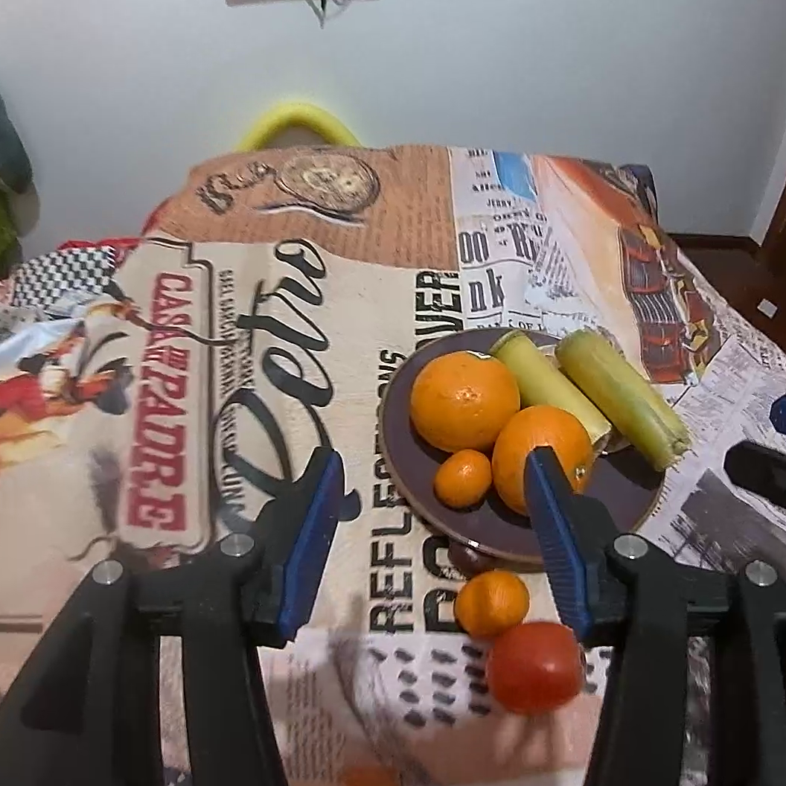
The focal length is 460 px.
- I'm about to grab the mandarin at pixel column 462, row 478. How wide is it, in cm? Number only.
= 2.9
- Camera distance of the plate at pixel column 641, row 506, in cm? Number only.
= 25.1
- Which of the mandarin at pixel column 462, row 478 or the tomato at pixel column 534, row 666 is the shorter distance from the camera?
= tomato
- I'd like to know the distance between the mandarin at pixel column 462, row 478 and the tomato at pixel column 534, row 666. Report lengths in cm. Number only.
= 10.8
